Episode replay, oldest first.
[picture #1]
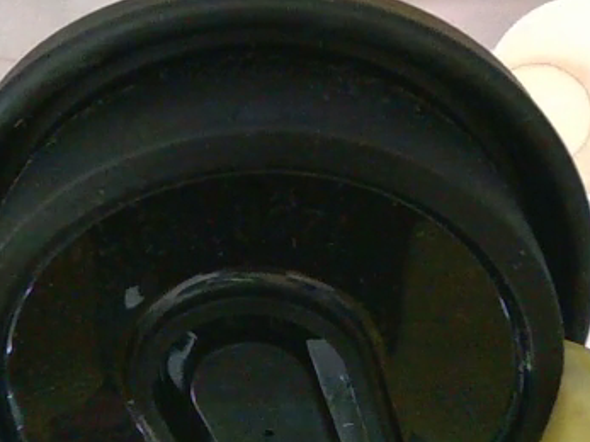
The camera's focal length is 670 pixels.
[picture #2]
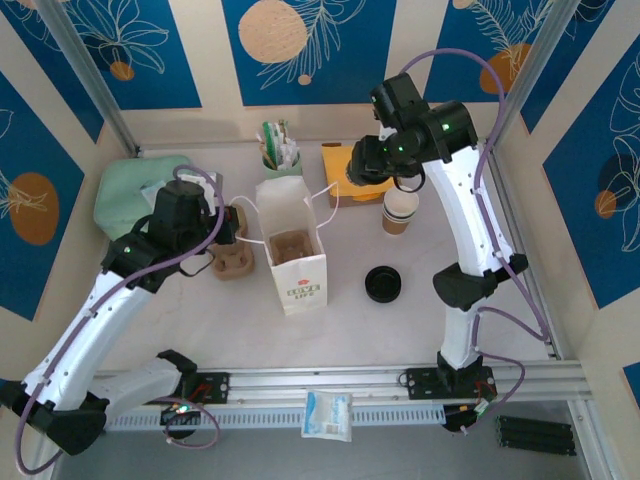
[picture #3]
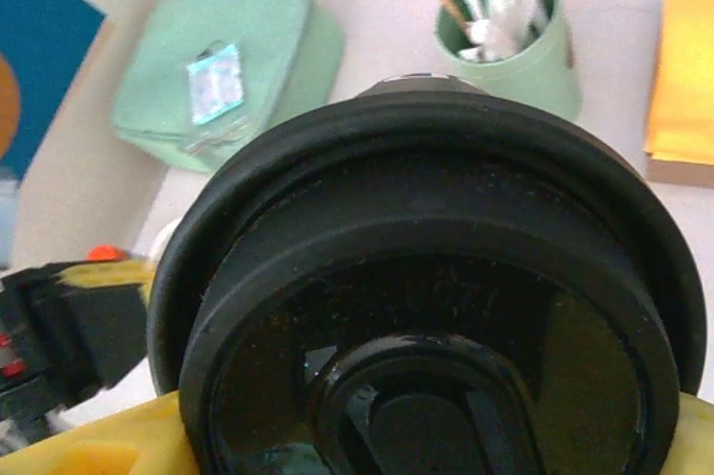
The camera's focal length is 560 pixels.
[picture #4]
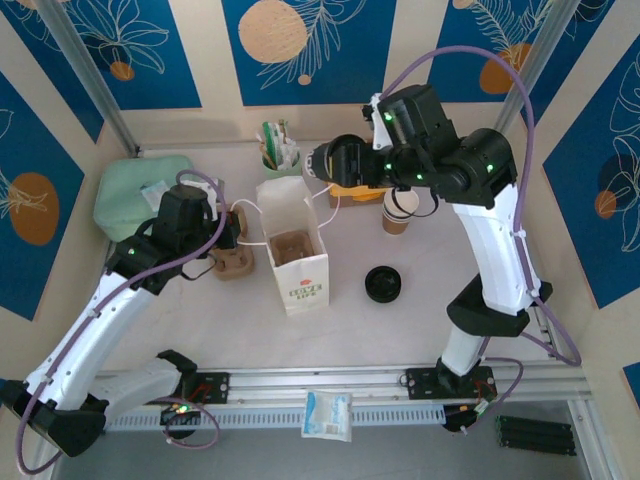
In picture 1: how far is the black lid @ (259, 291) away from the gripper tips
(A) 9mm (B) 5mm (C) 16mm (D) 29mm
D
